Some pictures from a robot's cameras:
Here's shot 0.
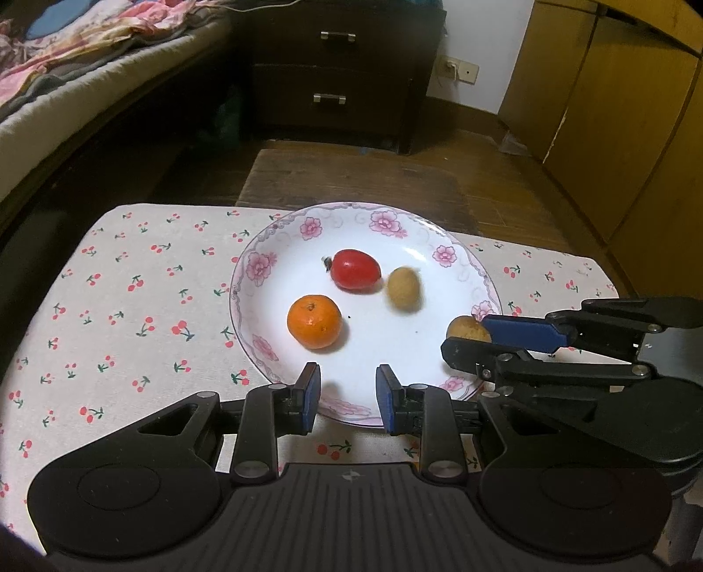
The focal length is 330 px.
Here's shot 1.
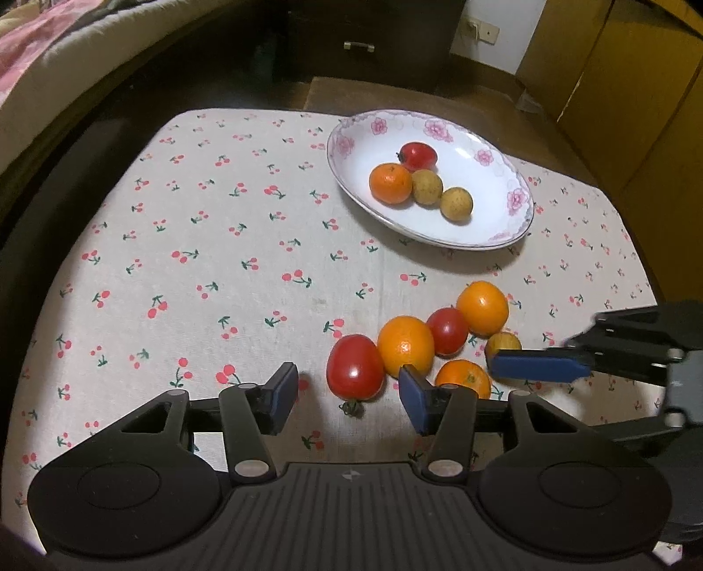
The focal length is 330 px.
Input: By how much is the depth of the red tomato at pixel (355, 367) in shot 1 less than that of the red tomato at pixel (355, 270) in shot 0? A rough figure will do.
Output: 0.07 metres
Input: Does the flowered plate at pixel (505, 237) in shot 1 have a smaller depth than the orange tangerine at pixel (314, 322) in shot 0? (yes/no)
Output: no
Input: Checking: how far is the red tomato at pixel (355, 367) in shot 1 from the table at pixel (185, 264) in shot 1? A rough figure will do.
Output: 0.14 metres
